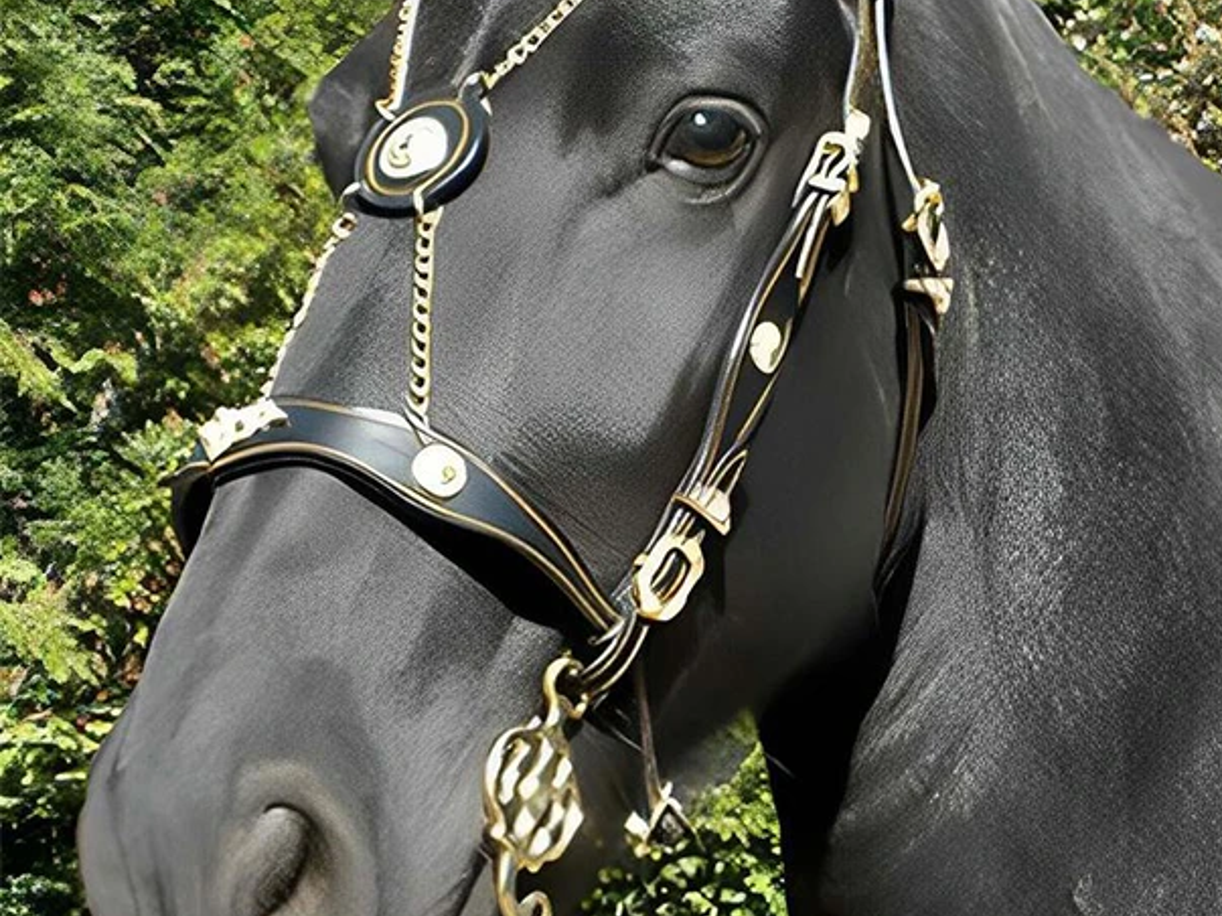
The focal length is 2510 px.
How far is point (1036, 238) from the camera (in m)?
1.290
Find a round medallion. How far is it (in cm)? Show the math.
Location: (424, 155)
Edges: (359, 205), (485, 106)
Span in pixels = sqrt((485 - 359)^2 + (205 - 106)^2) = 160 px
True span ≈ 7.1 cm
Distance = focal length * true span / span in pixels = 2510 * 7.1 / 160 = 111.4 cm
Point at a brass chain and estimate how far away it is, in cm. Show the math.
Location: (422, 321)
Edges: (418, 432), (426, 209)
Span in pixels = sqrt((426 - 418)^2 + (432 - 209)^2) = 223 px
True span ≈ 9.7 cm
Distance = focal length * true span / span in pixels = 2510 * 9.7 / 223 = 109.2 cm
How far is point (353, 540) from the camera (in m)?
1.066
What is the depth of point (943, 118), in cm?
127.1
